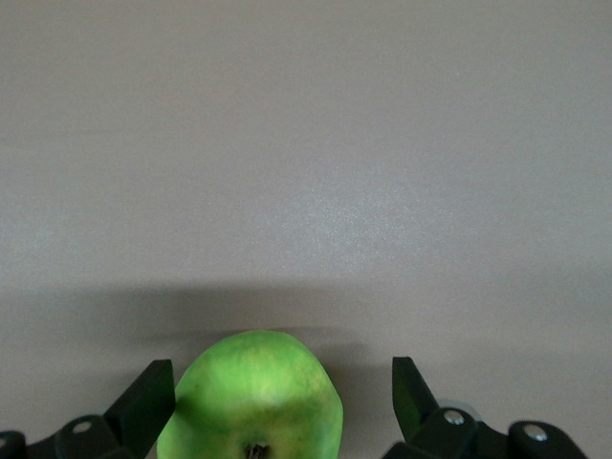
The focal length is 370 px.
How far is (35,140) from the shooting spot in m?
0.20

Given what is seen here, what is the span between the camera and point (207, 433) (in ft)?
0.46

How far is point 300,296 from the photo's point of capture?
0.669 ft

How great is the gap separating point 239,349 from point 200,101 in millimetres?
139

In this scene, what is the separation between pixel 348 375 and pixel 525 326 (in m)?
0.10

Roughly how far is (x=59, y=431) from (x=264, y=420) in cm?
6.8

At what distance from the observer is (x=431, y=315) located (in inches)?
8.10

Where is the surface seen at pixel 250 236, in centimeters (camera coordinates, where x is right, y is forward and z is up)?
(-3.2, 20.5, -0.3)

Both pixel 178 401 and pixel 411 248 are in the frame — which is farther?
pixel 411 248

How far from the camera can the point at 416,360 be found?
204 mm

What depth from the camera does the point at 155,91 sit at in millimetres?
210

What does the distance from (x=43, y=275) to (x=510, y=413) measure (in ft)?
0.88

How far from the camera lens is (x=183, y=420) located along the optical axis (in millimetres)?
145

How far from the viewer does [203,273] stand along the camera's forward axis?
203 millimetres

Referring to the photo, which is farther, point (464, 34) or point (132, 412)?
point (464, 34)

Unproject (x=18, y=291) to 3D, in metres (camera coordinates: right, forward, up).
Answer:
(-0.157, 0.198, -0.033)

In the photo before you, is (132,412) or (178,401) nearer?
(132,412)

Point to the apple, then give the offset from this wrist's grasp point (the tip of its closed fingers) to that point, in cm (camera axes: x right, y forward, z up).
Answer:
[252, 397], offset (-1.1, -2.0, -0.5)
